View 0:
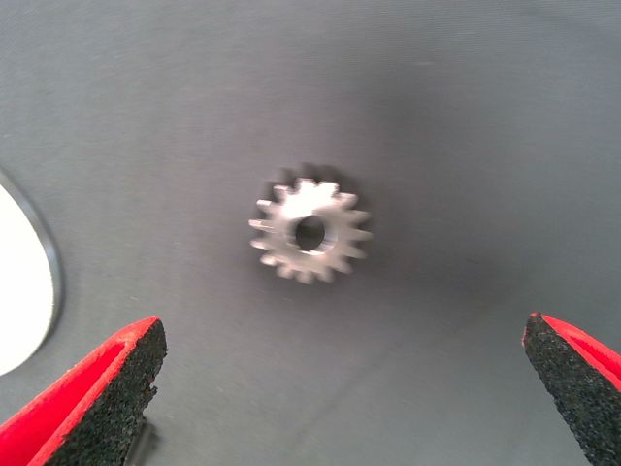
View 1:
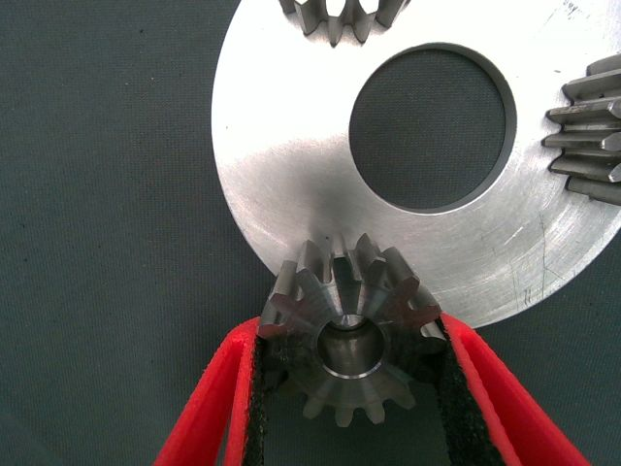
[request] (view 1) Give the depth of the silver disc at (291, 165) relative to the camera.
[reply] 4.7 in
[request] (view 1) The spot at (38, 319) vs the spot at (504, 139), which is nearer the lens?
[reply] the spot at (504, 139)
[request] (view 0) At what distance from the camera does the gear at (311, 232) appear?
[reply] 5.8 in
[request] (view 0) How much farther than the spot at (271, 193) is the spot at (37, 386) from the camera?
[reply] 1.5 in
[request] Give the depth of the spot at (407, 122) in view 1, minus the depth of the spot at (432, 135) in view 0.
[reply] -1.2 in
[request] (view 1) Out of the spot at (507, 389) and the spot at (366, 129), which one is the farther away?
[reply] the spot at (366, 129)
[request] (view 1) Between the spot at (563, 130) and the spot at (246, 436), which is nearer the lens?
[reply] the spot at (246, 436)
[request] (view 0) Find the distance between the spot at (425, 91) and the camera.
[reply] 5.7 in
